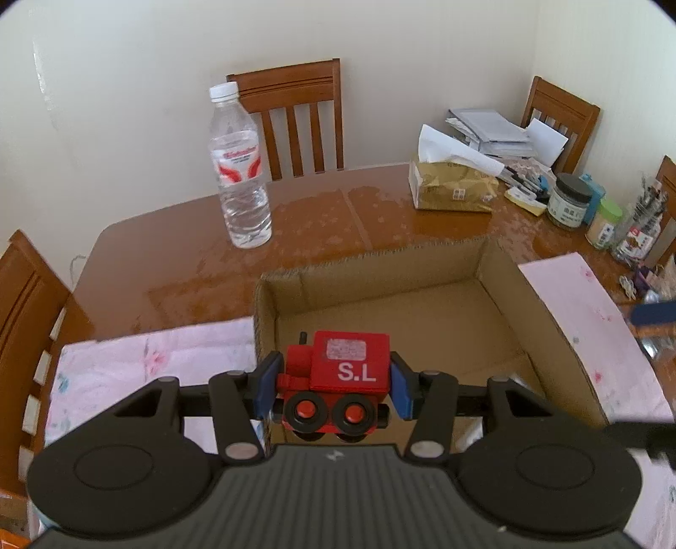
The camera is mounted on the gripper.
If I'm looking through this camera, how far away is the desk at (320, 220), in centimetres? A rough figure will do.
roughly 46 cm
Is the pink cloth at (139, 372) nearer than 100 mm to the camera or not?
no
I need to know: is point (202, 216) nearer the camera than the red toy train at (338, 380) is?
no
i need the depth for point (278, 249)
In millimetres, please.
roughly 418 mm
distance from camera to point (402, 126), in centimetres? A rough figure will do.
roughly 116 cm
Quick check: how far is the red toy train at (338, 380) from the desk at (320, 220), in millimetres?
roughly 360 mm
